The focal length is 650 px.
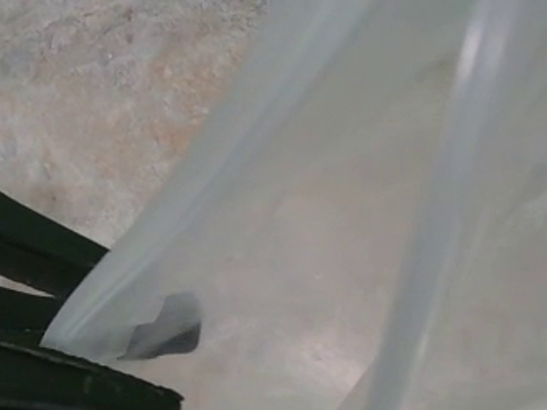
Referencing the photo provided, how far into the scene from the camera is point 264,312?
12.03 inches

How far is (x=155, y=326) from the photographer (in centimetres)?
11.3

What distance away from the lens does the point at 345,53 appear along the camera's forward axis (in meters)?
0.266

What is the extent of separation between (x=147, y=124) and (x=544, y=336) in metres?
0.226

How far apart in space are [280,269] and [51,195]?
0.576 ft

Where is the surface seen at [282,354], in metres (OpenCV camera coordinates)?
(0.004, 0.073, 0.307)

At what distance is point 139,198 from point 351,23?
6.27 inches

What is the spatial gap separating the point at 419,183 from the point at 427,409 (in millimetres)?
96

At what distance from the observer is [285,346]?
0.306m

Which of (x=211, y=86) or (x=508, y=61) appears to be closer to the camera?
(x=508, y=61)

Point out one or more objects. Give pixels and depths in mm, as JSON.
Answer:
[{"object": "pale zipper", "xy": [450, 226], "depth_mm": 264}]

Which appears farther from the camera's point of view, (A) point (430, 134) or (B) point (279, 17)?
(B) point (279, 17)

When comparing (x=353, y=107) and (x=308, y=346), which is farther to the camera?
(x=308, y=346)

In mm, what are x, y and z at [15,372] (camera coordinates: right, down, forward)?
(-33, 21, 80)

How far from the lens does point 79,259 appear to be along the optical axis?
0.342 feet

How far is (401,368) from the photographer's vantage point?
0.893 ft

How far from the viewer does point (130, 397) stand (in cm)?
8.6

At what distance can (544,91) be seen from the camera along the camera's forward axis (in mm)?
245
